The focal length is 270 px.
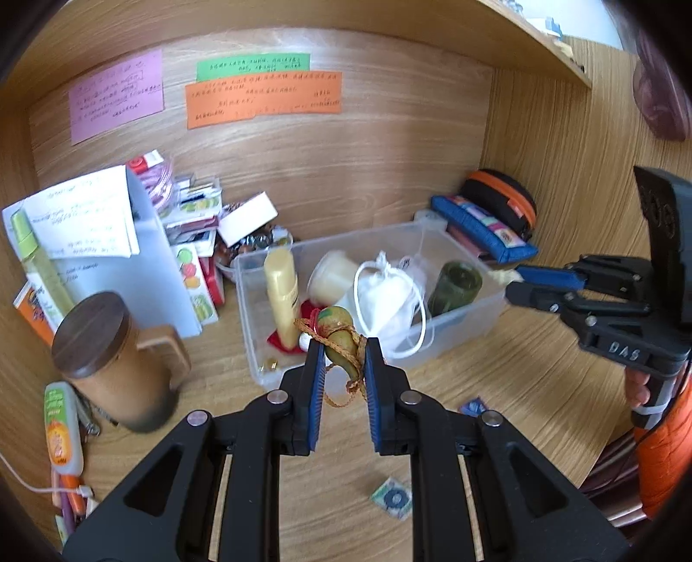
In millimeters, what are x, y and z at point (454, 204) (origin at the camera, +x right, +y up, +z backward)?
(189, 137, -430)

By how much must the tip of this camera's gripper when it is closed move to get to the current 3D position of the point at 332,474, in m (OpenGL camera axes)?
(-0.012, -0.120, -0.044)

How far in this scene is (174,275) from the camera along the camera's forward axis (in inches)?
9.04

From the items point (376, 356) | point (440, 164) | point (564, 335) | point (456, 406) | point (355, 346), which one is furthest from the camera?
point (440, 164)

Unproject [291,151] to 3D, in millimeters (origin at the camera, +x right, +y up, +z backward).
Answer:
(-76, 175, -324)

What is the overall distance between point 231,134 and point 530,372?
465 mm

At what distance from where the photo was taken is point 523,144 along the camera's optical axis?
0.35 m

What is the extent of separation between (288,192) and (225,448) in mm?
348

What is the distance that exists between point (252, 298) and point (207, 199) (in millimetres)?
129

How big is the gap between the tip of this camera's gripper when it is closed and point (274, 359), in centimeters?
15.0

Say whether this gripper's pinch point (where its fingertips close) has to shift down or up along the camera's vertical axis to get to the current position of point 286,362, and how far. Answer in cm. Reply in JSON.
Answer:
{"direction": "down", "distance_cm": 4.6}

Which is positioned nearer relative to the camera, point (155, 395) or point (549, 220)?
point (155, 395)

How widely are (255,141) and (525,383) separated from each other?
43.9 centimetres

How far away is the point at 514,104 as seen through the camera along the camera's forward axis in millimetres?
329

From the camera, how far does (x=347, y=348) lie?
0.12 meters

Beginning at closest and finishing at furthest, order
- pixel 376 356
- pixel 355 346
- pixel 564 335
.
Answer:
pixel 376 356, pixel 355 346, pixel 564 335

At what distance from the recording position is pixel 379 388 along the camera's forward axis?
8.3 cm

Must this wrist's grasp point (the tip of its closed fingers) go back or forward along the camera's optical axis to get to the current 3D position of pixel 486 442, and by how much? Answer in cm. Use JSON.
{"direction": "back", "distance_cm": 7.5}

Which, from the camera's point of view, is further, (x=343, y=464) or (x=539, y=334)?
(x=539, y=334)

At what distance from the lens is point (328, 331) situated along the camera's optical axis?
13.0cm

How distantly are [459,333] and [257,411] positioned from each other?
9.02 inches

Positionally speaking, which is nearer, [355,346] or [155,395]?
[355,346]

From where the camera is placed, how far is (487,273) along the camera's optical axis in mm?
260

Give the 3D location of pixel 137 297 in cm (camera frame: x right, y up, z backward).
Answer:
(-22.5, -1.7, -22.1)

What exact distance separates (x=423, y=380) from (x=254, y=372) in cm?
16.4

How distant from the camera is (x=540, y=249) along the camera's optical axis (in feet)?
1.28

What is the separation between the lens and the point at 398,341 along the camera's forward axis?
7.79 inches
